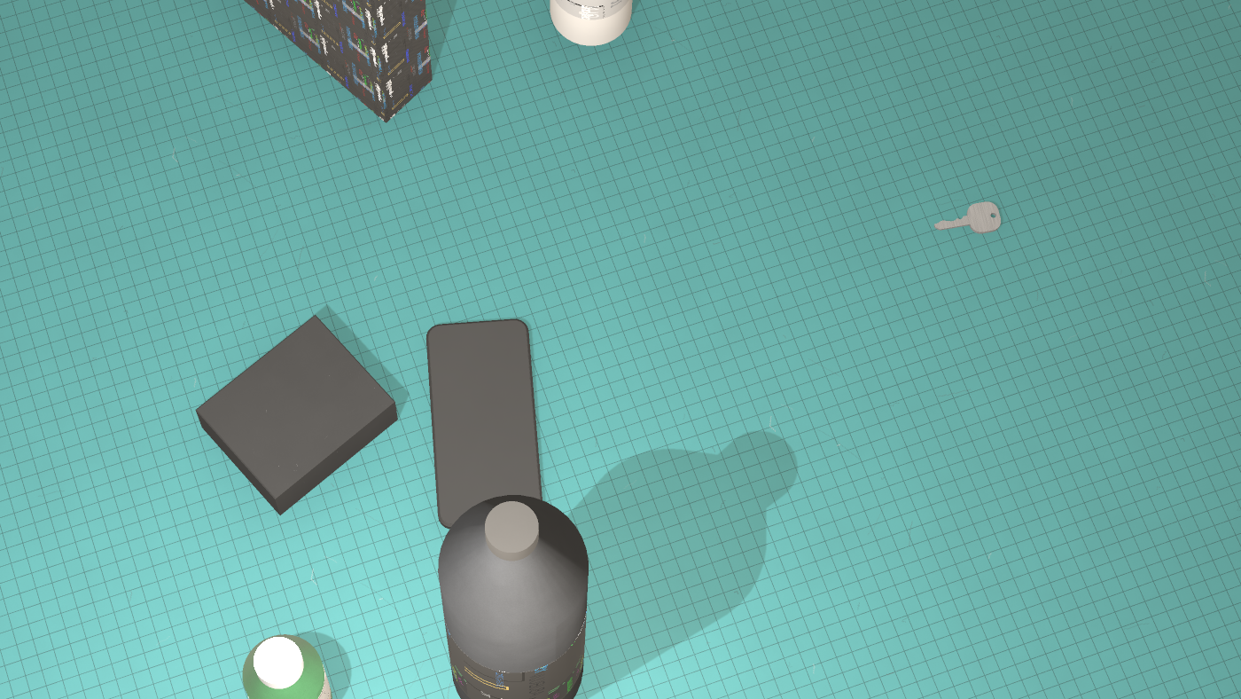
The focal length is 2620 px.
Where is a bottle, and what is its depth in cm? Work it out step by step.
Location: (514, 600)
Edge pixels: (441, 596), (586, 596)
Span in the image = 586 - 441 = 145 px
Physical span ≈ 8.4 cm
Distance = focal length × physical span / span in the image = 2620 × 8.4 / 145 = 151.8 cm
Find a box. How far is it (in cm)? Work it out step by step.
Location: (297, 414)
Edge pixels: (235, 465), (359, 363)
Span in the image = √((359 - 235)² + (465 - 363)²) = 161 px
Physical span ≈ 10.8 cm
Distance = focal length × physical span / span in the image = 2620 × 10.8 / 161 = 175.8 cm
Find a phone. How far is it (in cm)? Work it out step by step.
Location: (481, 414)
Edge pixels: (432, 427), (535, 419)
Span in the image = √((535 - 432)² + (427 - 419)²) = 103 px
Physical span ≈ 7.1 cm
Distance = focal length × physical span / span in the image = 2620 × 7.1 / 103 = 180.6 cm
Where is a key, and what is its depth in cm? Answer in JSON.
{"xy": [976, 219], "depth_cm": 186.8}
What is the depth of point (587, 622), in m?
1.758
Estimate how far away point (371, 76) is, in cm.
183.1
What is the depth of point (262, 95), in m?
1.892
